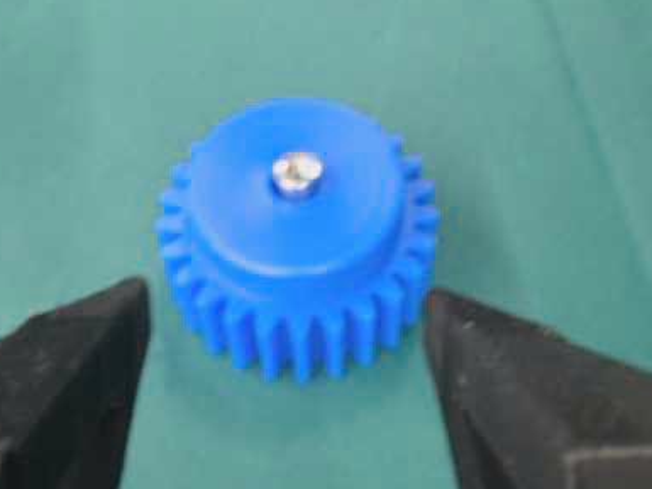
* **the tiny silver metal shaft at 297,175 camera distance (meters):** 0.295
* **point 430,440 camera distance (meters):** 0.303
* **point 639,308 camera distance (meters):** 0.325
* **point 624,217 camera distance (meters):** 0.342
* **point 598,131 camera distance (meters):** 0.361
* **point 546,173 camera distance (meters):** 0.352
